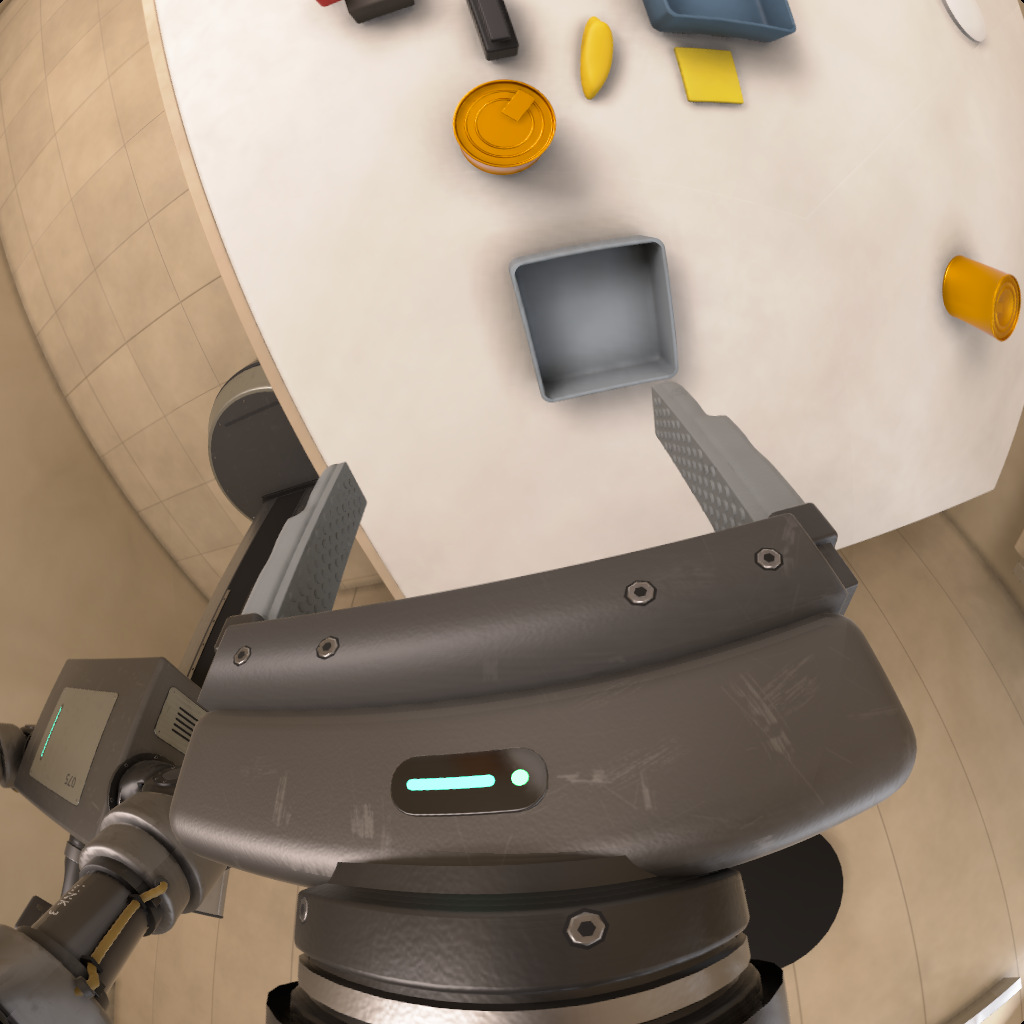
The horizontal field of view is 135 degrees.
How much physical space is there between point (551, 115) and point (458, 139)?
0.07 metres

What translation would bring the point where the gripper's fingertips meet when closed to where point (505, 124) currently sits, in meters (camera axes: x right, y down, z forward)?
(0.000, -0.253, 0.073)

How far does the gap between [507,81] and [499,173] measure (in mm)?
88

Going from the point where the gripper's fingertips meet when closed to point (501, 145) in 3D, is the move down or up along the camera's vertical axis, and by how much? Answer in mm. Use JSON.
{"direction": "up", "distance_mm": 239}

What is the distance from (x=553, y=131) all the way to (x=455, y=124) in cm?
7.0

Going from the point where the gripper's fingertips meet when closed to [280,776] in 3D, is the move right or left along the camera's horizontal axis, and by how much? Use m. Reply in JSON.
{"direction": "left", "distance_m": 0.028}

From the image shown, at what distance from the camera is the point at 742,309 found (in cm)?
36.4

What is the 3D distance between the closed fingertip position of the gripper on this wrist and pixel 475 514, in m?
0.37

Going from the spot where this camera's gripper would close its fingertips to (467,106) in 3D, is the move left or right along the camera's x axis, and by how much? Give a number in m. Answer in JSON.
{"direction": "left", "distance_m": 0.027}

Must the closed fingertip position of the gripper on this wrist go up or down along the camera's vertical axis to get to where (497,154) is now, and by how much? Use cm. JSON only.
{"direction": "up", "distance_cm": 23.3}

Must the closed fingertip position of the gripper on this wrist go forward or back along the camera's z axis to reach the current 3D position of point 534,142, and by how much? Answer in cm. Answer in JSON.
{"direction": "forward", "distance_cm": 8.2}

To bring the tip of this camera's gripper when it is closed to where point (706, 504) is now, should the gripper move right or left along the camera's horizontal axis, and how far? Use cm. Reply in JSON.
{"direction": "right", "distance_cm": 5.7}

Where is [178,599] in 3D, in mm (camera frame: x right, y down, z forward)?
(-1509, 396, 1538)

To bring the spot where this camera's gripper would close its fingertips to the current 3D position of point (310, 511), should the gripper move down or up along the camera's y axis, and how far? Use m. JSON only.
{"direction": "down", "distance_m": 0.023}

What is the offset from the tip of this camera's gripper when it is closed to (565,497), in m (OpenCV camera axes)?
(0.067, 0.007, 0.353)

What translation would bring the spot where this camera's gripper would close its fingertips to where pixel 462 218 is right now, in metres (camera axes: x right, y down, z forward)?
(-0.038, -0.228, 0.162)

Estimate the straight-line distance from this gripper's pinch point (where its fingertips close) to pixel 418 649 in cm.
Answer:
10.0

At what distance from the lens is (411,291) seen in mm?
352

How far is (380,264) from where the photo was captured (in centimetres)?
33.3

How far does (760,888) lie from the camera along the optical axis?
0.54 metres
